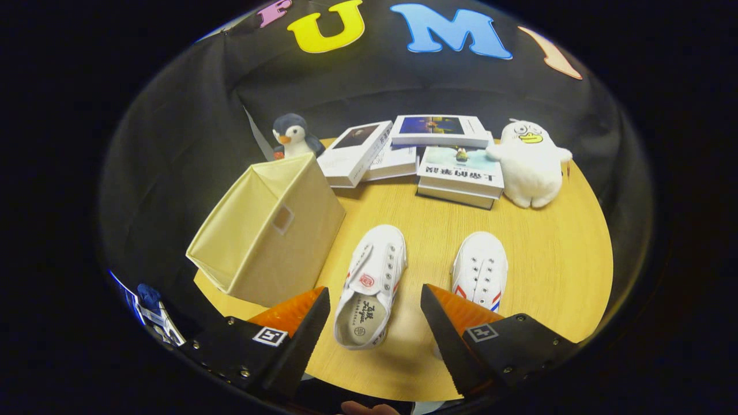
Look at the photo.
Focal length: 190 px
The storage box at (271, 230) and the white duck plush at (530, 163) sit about 17 inches from each other.
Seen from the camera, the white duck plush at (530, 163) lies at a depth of 10 inches.
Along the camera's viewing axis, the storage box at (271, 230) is 8 inches out.
